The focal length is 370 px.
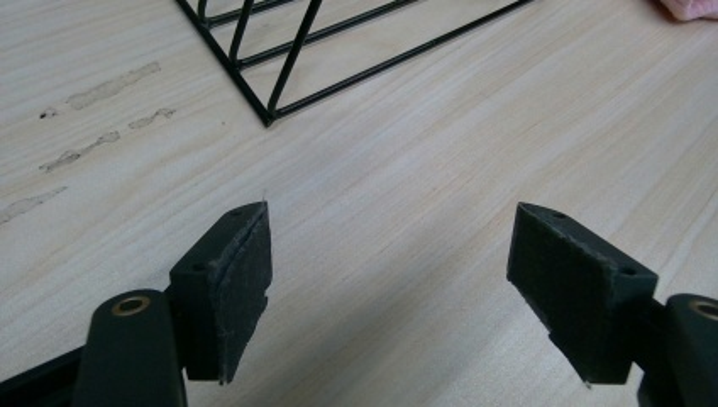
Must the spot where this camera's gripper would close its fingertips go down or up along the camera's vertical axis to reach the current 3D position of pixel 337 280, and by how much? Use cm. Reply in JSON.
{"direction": "down", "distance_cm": 2.1}

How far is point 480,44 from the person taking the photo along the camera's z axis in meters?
0.200

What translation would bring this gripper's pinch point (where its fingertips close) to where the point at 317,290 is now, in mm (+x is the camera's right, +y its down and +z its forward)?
(-25, 24, 21)

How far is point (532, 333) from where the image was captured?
5.45 inches

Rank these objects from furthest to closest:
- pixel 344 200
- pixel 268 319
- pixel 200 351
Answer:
pixel 344 200 → pixel 268 319 → pixel 200 351

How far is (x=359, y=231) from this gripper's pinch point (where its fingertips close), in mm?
34

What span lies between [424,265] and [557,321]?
67 mm

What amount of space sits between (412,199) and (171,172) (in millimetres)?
98

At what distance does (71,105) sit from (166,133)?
41mm

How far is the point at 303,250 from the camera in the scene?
14.0cm

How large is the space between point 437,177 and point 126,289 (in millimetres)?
127

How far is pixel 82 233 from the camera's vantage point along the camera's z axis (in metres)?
0.132

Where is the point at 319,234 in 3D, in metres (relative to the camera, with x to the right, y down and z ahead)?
(-0.016, 0.012, 0.144)

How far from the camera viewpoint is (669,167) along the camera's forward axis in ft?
0.594

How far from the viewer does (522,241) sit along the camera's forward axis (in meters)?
0.092

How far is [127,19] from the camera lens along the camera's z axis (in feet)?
0.576

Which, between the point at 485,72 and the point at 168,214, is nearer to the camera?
the point at 168,214

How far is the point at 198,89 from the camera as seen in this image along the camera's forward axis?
16.4 cm

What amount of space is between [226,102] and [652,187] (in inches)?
8.01

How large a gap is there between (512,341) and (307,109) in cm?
12.8

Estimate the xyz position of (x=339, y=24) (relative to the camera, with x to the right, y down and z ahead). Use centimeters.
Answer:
(-1.0, -9.3, 19.1)

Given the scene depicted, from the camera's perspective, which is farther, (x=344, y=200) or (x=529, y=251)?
(x=344, y=200)

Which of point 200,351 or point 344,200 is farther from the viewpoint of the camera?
point 344,200

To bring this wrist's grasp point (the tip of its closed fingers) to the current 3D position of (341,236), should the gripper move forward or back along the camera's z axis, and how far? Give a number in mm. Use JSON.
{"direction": "forward", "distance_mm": 31}

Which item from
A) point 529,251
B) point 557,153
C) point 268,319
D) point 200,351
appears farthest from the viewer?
point 557,153

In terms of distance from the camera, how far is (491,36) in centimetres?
20.4

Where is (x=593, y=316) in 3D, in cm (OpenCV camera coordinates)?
(4.4, 2.1, 6.9)
